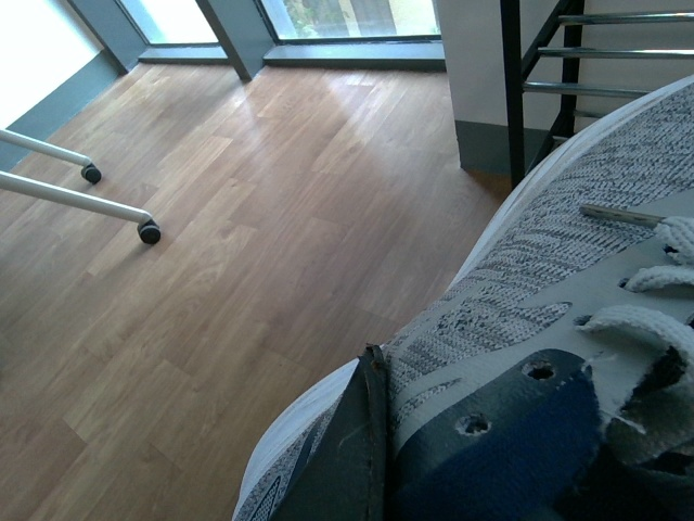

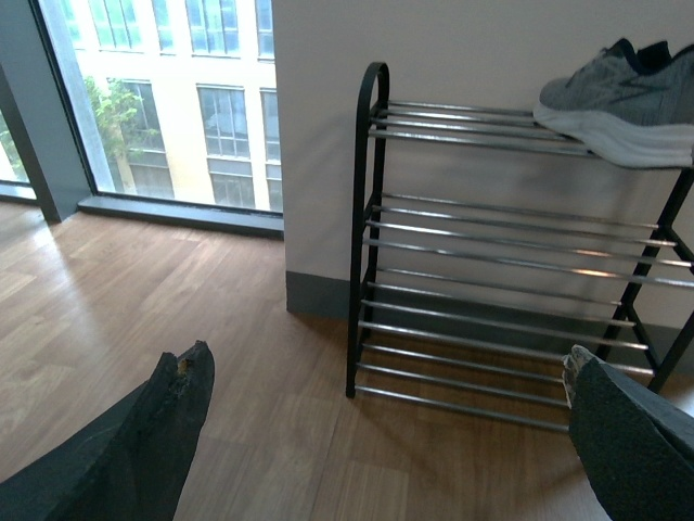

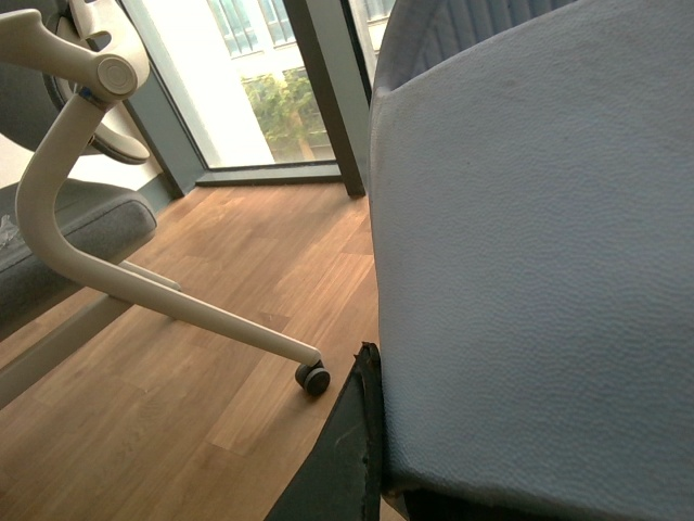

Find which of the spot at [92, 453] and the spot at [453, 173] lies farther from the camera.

the spot at [92, 453]

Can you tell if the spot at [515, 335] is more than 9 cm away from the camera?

no

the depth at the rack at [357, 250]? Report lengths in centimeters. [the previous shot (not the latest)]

63.2 cm

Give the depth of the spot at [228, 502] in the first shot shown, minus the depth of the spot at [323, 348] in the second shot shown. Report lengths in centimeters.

-26.1 cm

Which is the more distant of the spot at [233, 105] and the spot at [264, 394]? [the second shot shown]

the spot at [233, 105]

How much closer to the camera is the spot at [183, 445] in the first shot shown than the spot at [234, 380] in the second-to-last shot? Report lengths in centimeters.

11.2 cm

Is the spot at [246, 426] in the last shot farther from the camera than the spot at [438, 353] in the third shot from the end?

yes

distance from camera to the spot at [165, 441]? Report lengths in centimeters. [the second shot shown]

7.8 cm

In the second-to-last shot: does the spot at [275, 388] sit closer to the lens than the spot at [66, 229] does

yes

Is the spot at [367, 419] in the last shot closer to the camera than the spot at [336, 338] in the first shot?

yes

